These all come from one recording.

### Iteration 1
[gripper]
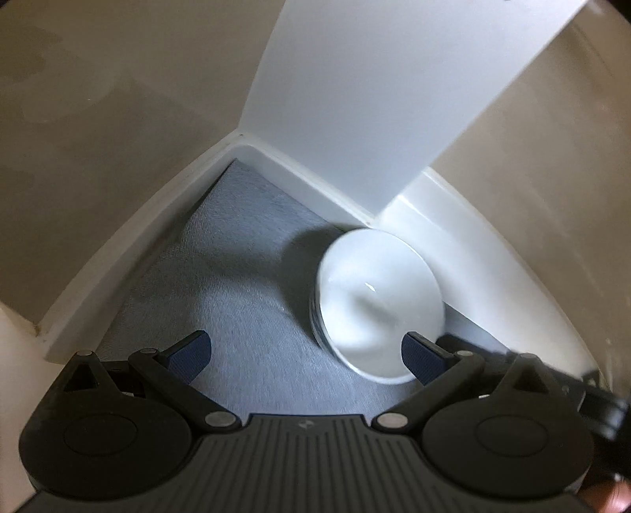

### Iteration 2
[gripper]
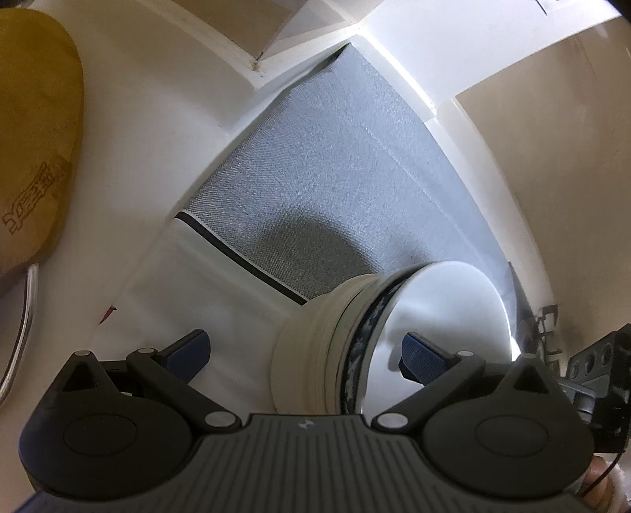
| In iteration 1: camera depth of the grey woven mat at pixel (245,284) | 0.223 m |
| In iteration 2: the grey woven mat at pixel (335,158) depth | 0.246 m |
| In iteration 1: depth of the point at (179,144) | 0.165 m |
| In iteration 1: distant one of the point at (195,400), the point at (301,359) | The point at (301,359) |
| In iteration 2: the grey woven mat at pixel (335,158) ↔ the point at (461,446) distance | 0.239 m |
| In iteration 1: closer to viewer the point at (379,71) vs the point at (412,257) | The point at (379,71) |
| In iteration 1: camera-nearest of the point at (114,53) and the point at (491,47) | The point at (114,53) |
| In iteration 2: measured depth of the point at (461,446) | 0.046 m |
